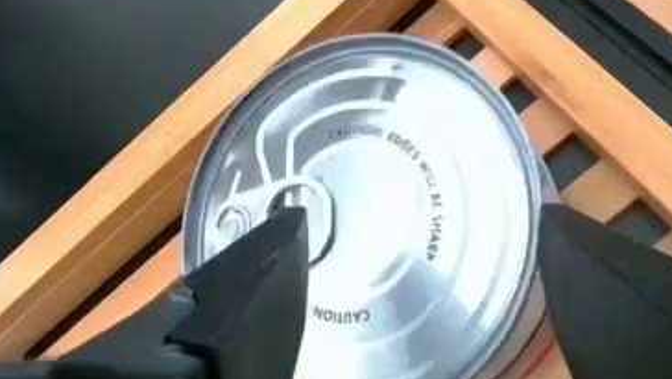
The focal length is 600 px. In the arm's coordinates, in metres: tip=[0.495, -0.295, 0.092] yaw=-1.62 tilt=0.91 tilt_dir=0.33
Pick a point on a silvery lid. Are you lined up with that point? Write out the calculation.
Silvery lid: at (386, 215)
Going straight down, the gripper lands at: (442, 252)
Gap right in the picture: about -0.012 m
Gap up in the picture: about 0.009 m
Picture right, in the arm's axes = (cos(yaw), sin(yaw)) = (cos(-1.62), sin(-1.62)) = (-0.049, -0.999)
Picture up, in the arm's axes = (-sin(yaw), cos(yaw)) = (0.999, -0.049)
Move = gap right * picture right + gap up * picture up = -0.012 * (-0.049, -0.999) + 0.009 * (0.999, -0.049) = (0.010, 0.012) m
Target = tip + move = (0.495, -0.295) + (0.010, 0.012) = (0.505, -0.283) m
Distance to move = sqrt(0.010^2 + 0.012^2) = 0.016 m
Lined up (within 0.02 m)? 0.016 < 0.02, so yes
